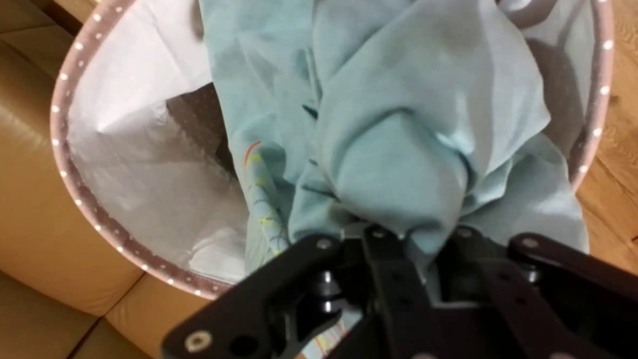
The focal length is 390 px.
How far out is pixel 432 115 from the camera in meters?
0.13

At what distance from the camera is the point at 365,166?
0.13 meters

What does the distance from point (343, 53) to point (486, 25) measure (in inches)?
2.00

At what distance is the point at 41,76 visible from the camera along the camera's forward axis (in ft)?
2.92

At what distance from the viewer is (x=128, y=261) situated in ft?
3.20

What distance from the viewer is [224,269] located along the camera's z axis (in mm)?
386

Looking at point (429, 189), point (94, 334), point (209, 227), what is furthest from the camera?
point (94, 334)

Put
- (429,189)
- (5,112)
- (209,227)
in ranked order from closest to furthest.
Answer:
1. (429,189)
2. (209,227)
3. (5,112)

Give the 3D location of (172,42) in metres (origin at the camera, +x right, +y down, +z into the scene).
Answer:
(-0.128, -0.119, 0.349)

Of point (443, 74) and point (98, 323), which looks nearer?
point (443, 74)

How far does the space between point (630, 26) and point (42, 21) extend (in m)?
1.56

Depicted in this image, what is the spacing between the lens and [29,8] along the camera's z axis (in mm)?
1047

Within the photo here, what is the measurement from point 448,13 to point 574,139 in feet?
0.51

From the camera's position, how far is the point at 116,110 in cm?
37.6

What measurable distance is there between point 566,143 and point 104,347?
1.18 m

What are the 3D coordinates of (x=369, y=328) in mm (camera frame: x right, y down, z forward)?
(11, 34, 88)

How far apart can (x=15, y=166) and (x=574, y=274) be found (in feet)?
3.44

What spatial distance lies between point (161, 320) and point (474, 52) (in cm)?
110.3

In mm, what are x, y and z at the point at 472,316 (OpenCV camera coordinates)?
(36, 32, 92)

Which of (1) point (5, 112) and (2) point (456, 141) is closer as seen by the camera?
(2) point (456, 141)

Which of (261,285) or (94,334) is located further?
(94,334)

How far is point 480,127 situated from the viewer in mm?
130

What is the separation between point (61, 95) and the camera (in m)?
0.30
